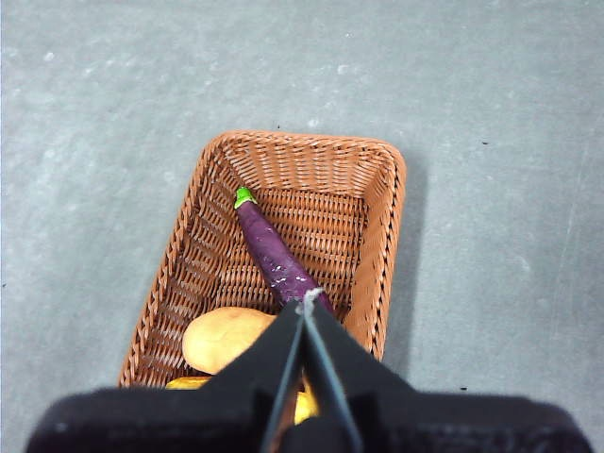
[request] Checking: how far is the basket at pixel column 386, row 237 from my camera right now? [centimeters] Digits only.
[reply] 35.0
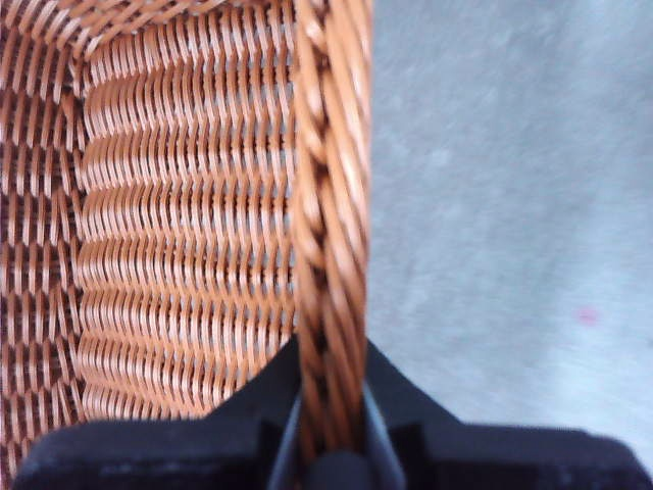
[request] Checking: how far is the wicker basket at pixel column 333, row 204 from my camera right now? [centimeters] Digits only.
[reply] 9.1
